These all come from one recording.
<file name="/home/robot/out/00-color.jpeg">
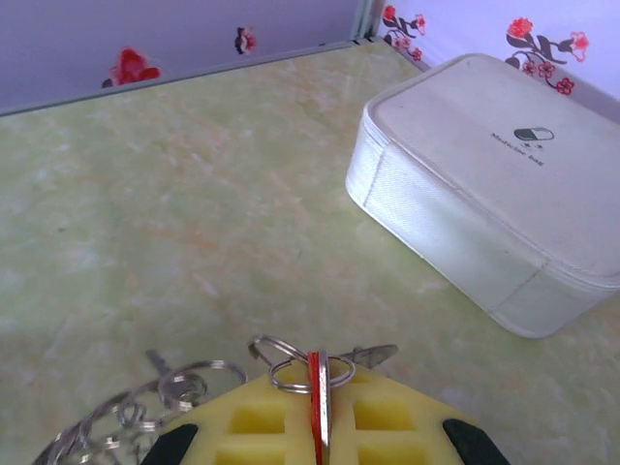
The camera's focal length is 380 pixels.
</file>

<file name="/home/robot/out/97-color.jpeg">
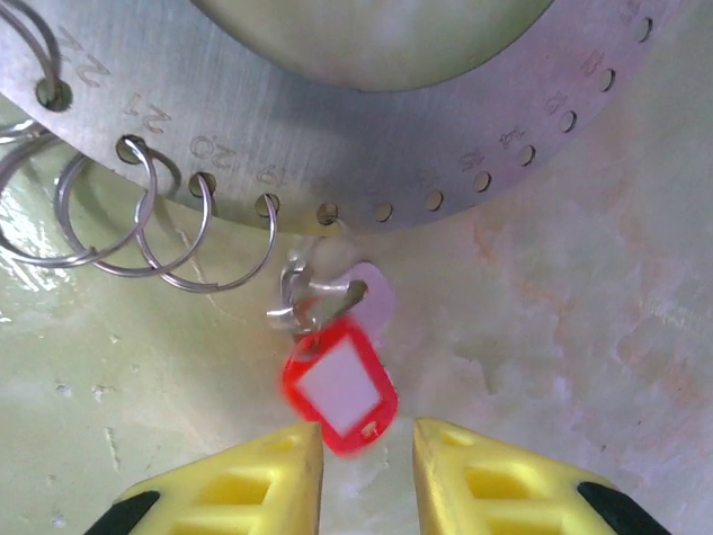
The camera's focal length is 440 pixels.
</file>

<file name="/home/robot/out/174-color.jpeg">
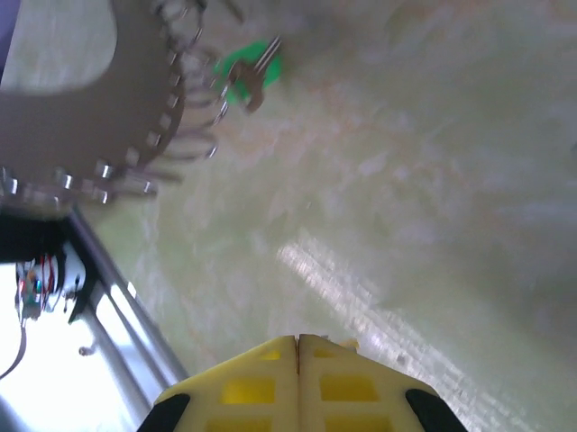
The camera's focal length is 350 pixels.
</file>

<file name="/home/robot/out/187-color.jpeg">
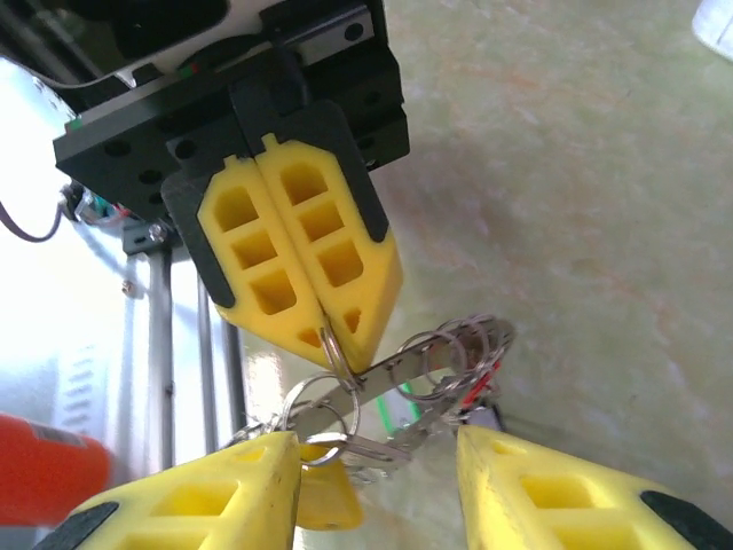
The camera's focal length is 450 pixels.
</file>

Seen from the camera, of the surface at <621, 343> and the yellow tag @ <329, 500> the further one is the surface at <621, 343>.
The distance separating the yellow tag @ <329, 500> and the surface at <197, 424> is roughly 7.8 inches.
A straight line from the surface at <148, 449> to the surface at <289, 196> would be 9.9 inches long.
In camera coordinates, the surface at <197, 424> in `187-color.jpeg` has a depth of 11.6 inches.
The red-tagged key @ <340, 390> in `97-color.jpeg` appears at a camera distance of 4.0 inches.
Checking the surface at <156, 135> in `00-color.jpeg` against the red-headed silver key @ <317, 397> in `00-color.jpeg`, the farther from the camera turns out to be the surface at <156, 135> in `00-color.jpeg`.
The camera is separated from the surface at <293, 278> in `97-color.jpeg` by 3.7 inches.
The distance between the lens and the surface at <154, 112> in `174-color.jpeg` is 4.2 inches.
